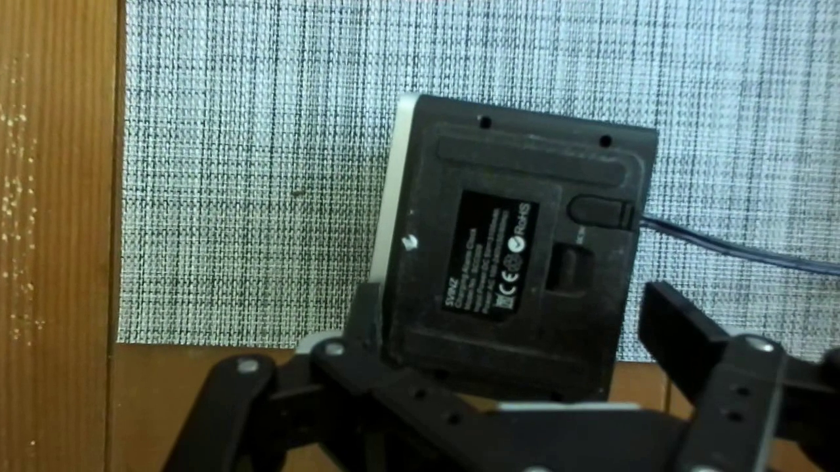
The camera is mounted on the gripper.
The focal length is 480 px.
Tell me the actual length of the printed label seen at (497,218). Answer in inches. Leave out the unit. 1.5
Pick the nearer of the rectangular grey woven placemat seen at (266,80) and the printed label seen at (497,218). printed label
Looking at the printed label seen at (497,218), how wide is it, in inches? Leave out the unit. 1.0
